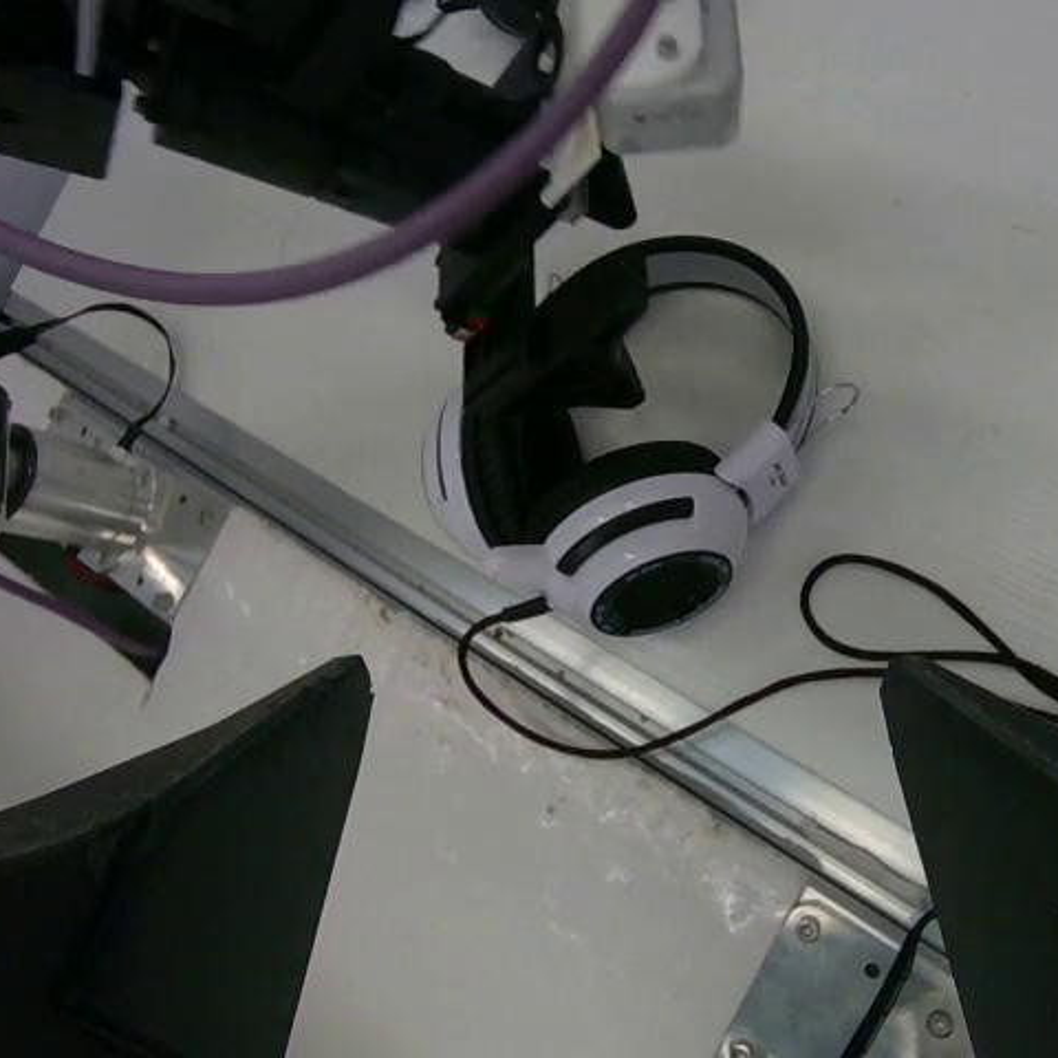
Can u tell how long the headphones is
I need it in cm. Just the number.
19.8

